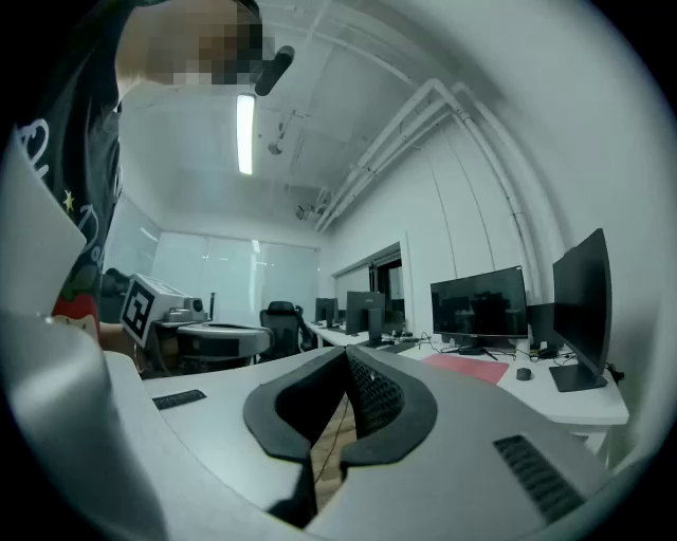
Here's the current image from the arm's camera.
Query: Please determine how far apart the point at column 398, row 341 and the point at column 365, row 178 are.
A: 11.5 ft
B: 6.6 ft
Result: B
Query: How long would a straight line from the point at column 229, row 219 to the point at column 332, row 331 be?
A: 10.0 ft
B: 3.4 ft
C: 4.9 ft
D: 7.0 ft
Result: A
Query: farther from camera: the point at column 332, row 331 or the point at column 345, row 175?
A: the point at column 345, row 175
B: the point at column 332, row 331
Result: A
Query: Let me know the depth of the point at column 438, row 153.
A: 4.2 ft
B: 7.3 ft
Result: A
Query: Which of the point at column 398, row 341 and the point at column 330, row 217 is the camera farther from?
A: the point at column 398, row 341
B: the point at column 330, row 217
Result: B
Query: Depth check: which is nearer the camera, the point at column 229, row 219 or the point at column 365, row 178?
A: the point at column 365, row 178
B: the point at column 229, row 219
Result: A
